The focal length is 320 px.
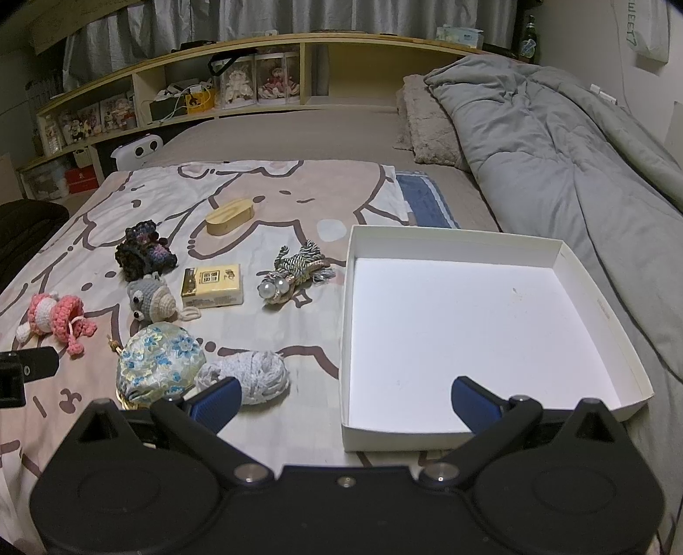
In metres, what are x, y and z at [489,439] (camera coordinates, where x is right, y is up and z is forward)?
(0.034, -0.037, 0.062)

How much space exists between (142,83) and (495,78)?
1.304m

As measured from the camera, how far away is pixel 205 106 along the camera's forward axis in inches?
43.83

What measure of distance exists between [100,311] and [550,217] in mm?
675

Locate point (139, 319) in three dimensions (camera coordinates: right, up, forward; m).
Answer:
(-0.230, -0.044, 0.316)

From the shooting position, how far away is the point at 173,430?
2.58 inches

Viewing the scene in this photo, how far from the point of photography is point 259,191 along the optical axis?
0.591m

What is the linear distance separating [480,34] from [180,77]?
1.312m

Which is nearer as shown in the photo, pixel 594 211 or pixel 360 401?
pixel 360 401

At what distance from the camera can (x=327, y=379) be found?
294 millimetres

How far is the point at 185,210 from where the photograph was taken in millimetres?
544

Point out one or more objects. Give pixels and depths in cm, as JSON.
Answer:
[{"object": "wooden shelf", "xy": [254, 83], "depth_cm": 110.9}, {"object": "grey duvet", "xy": [560, 149], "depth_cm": 53.8}, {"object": "empty white box lid", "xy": [473, 319], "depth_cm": 34.9}]

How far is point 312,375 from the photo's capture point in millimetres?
297

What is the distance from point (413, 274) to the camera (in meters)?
0.408

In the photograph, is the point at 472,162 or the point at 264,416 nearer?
the point at 264,416

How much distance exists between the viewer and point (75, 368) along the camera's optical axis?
26.8cm

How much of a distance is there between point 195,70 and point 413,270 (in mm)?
1430
